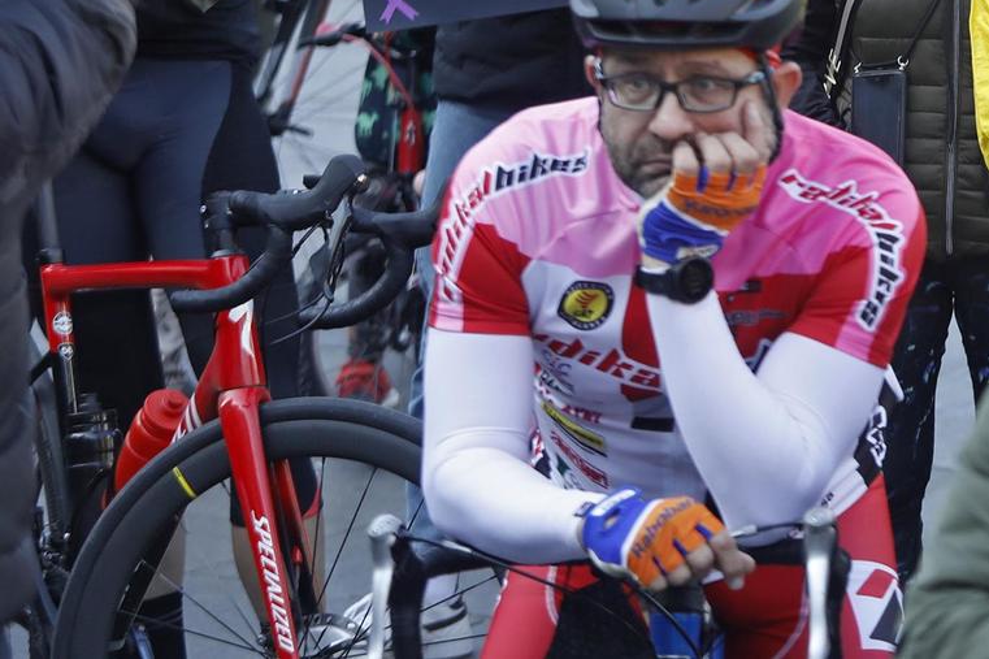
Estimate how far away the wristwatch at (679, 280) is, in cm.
856.2
